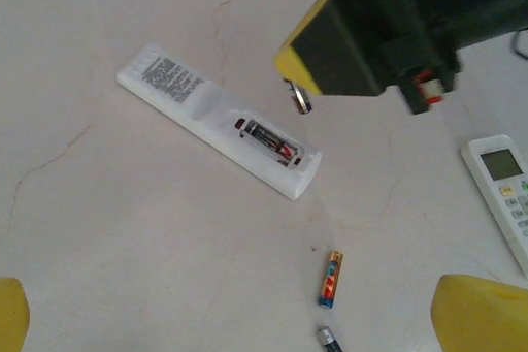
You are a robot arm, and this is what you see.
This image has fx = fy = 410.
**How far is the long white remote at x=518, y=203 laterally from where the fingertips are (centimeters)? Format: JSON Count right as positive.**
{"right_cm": 26.0}

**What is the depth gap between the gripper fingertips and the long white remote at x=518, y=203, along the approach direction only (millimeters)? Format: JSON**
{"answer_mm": 232}

